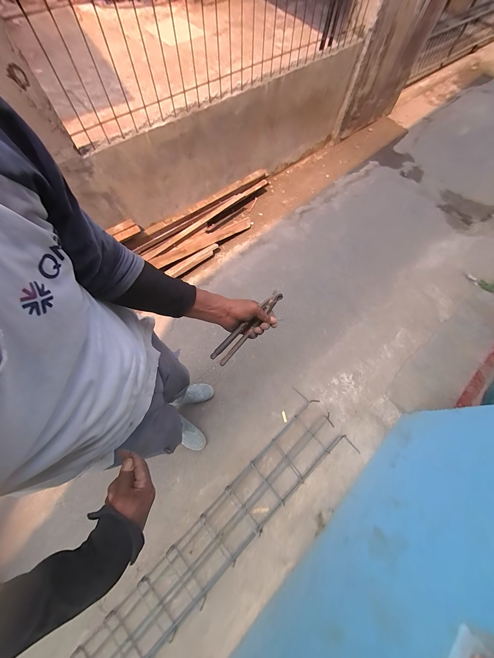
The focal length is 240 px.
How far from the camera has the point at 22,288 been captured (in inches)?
8.02

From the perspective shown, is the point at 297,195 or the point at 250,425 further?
the point at 297,195

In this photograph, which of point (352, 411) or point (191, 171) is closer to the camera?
point (352, 411)

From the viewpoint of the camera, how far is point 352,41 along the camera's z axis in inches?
67.70

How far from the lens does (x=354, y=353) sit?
4.813ft

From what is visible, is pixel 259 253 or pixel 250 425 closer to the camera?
pixel 250 425

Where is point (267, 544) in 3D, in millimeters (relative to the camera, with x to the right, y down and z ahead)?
(98, 1014, 1114)

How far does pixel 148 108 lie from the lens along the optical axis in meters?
1.201

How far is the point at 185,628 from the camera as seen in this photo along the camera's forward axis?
3.357ft

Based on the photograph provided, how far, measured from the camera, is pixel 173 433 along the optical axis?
78.1cm

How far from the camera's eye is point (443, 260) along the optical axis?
1.687 m

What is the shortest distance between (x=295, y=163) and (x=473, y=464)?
2414mm

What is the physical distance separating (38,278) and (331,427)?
55.36 inches

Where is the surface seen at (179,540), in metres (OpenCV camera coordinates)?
(-0.314, 0.990, 1.109)

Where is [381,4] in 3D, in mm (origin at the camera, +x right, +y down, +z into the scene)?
(865, -2087, 1524)

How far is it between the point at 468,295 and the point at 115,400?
2.099 m

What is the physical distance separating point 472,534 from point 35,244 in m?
1.326

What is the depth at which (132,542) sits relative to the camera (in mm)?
326

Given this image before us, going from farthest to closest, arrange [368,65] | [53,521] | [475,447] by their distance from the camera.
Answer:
[368,65] → [53,521] → [475,447]

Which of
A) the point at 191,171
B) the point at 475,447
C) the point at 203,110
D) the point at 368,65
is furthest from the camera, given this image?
the point at 368,65

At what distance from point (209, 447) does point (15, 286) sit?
4.111 feet

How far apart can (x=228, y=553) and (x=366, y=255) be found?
6.528ft

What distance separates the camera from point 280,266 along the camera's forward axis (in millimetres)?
1719
